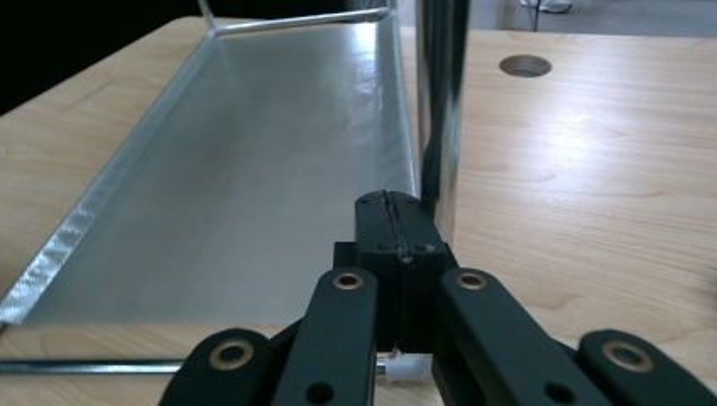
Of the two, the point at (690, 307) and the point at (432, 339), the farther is the point at (690, 307).
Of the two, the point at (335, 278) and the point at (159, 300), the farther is the point at (159, 300).
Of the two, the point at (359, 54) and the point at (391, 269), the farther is the point at (359, 54).
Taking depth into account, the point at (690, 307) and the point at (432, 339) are nineteen centimetres apart.
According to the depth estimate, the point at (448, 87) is eight centimetres from the camera.
